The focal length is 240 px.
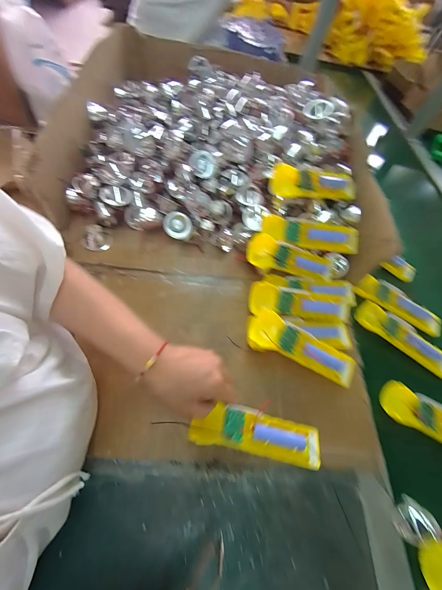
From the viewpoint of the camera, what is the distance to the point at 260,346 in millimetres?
344

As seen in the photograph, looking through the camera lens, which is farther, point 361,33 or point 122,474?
point 361,33

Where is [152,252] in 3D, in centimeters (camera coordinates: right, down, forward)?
(-12.1, -7.6, 41.7)

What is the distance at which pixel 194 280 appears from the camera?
410 millimetres

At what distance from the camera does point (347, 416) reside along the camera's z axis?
323mm

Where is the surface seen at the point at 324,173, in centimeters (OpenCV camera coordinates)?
(17.0, -20.0, 38.8)

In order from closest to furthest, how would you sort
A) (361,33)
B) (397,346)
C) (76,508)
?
1. (76,508)
2. (397,346)
3. (361,33)

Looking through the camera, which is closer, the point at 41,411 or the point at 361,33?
the point at 41,411

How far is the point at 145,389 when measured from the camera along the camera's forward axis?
0.310 meters

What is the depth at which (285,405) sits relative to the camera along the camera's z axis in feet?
1.080

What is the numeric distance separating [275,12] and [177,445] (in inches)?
57.63

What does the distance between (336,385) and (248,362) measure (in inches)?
5.16

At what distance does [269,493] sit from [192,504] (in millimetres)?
93

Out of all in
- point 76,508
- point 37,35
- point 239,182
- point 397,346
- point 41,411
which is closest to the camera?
point 41,411

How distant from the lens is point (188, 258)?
16.69 inches

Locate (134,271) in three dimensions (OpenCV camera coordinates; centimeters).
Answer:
(-14.6, -4.0, 39.9)

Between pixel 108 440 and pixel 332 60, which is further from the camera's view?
pixel 332 60

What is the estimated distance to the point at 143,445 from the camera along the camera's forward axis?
0.293 metres

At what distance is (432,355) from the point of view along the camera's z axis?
36.8cm

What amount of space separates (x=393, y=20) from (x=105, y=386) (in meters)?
1.400

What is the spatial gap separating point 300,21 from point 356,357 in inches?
51.34

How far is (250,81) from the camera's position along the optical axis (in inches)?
20.11

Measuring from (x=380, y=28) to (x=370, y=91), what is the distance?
0.176 metres
